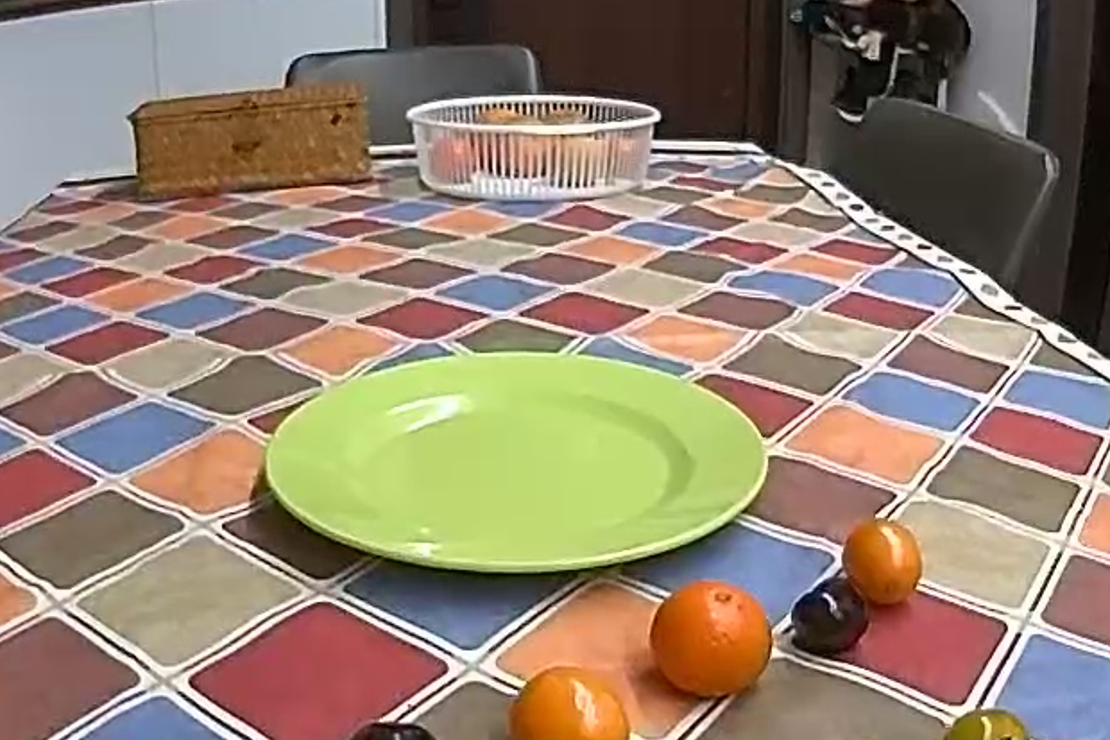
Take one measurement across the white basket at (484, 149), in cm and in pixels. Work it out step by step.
Physical size ≈ 23.8 cm
Edge pixels: (416, 147), (650, 147)
Size in pixels = 650 - 416 = 234 px
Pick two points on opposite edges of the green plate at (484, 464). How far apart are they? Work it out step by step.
Physical size ≈ 21.9 cm
Edge pixels: (267, 463), (763, 463)
Size in pixels = 763 - 267 = 496 px
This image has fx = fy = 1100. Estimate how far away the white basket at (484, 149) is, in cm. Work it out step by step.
Depth = focal length × physical size / size in pixels = 1100 × 23.8 / 234 = 111.9 cm
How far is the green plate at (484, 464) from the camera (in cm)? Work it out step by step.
Depth = focal length × physical size / size in pixels = 1100 × 21.9 / 496 = 48.6 cm
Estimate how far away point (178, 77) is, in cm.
202.4
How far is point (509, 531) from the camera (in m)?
0.453
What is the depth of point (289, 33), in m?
2.016
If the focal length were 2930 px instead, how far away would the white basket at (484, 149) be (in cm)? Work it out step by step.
Depth = focal length × physical size / size in pixels = 2930 × 23.8 / 234 = 298.0 cm
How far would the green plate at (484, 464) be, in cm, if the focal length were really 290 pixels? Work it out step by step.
Depth = focal length × physical size / size in pixels = 290 × 21.9 / 496 = 12.8 cm
